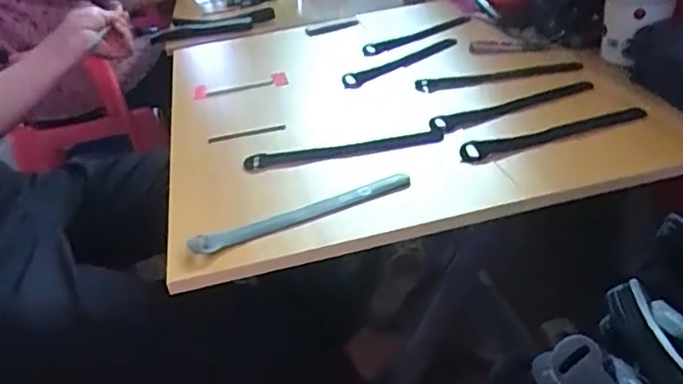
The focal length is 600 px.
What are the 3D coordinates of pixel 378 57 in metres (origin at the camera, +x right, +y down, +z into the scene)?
(0.059, -0.215, 0.971)

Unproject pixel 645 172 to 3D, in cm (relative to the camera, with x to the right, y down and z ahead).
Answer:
(28.7, -1.8, 57.1)

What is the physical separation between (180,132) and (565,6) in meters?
0.635

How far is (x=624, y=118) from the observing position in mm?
679

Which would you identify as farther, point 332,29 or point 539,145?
point 332,29

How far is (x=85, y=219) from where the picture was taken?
0.798m

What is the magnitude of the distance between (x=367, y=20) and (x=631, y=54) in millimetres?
554

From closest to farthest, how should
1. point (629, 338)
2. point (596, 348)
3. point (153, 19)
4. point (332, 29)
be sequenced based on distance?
1. point (596, 348)
2. point (629, 338)
3. point (332, 29)
4. point (153, 19)

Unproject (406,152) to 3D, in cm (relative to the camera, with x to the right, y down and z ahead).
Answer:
(6.7, -4.1, 62.7)

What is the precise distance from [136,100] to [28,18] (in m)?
0.542

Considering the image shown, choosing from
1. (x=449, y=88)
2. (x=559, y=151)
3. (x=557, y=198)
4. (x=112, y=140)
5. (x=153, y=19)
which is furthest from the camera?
(x=153, y=19)

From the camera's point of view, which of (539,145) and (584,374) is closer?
(584,374)

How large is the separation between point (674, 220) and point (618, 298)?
62mm

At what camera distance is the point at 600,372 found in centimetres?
31.2

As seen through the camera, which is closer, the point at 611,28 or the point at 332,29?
the point at 611,28

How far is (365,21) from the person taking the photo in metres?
1.221

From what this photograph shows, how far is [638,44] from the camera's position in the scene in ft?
2.653

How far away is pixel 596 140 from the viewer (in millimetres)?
633

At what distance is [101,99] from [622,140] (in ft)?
4.019

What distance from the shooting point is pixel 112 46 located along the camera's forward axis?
44.37 inches

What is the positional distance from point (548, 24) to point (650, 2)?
23.2 centimetres

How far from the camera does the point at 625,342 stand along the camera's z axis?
35.2 centimetres

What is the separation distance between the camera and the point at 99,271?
2.423 feet
